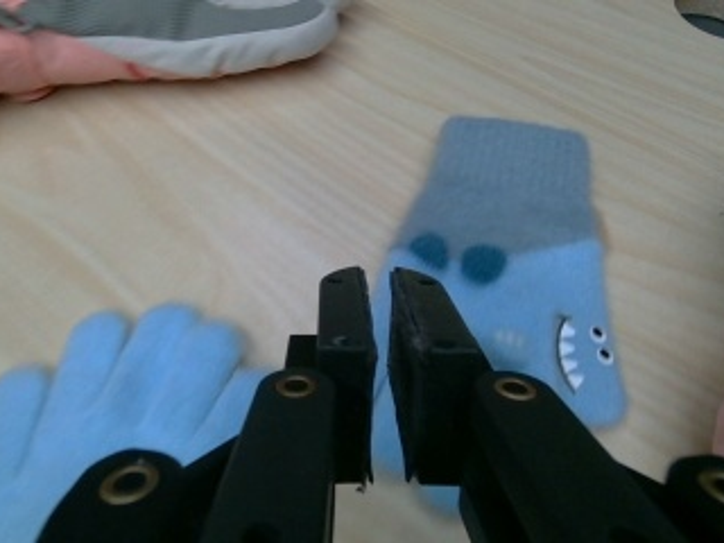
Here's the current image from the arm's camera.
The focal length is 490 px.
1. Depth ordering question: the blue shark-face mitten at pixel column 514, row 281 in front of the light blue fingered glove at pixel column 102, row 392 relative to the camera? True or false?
false
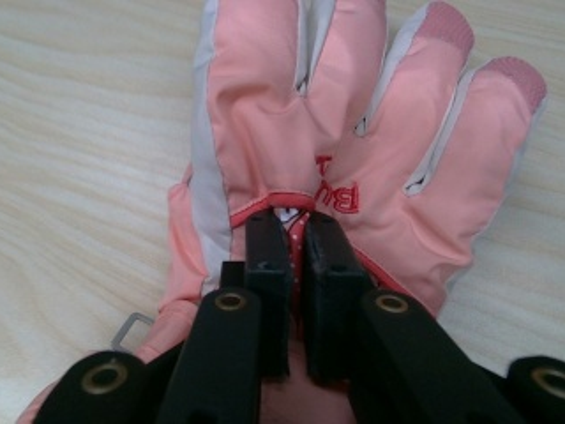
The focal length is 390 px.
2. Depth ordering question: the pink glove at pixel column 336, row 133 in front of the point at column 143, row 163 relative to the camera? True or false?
true
